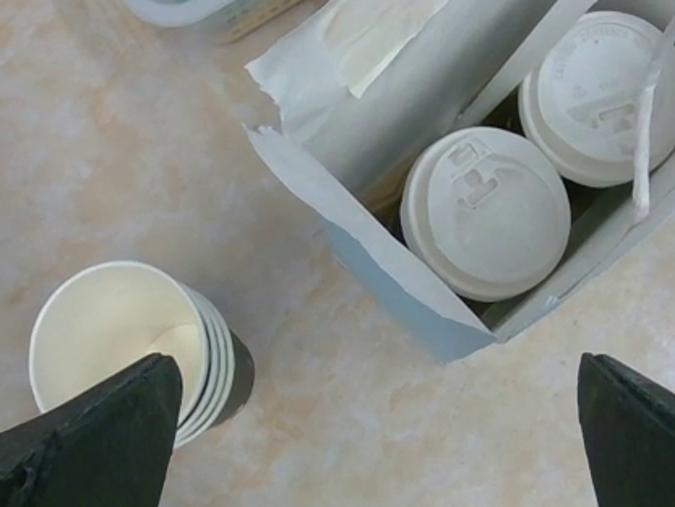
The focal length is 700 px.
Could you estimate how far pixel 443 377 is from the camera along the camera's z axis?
468 mm

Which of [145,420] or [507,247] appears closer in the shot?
[145,420]

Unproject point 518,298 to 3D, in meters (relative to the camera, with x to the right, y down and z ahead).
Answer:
(0.096, 0.024, 0.366)

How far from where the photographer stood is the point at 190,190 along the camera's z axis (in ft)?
1.703

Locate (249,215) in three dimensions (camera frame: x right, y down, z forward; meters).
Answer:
(-0.062, -0.027, 0.510)

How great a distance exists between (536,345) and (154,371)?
0.372 meters

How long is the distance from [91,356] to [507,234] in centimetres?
22.7

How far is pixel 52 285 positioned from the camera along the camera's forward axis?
51.5 centimetres

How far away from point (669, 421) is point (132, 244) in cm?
45.9

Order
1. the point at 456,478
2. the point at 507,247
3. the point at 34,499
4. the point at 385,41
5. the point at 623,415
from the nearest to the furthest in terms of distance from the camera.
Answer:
the point at 34,499 < the point at 623,415 < the point at 385,41 < the point at 507,247 < the point at 456,478

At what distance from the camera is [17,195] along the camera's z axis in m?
0.534

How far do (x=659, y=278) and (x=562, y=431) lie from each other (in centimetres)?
12.4

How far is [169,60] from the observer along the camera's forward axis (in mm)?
544

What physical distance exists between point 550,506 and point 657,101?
259 millimetres

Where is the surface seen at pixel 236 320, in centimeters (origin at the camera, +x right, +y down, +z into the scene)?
(-7.0, 4.7, 49.4)

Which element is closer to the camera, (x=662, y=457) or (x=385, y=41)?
(x=662, y=457)

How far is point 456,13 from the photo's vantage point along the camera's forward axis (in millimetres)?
306

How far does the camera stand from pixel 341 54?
0.858 ft

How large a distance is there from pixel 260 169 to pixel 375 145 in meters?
0.189

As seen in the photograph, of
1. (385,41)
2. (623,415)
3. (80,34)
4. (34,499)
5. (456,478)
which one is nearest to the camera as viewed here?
(34,499)

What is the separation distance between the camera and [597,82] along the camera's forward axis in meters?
0.353

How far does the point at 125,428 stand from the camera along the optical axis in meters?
0.119

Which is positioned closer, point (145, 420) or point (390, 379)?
point (145, 420)
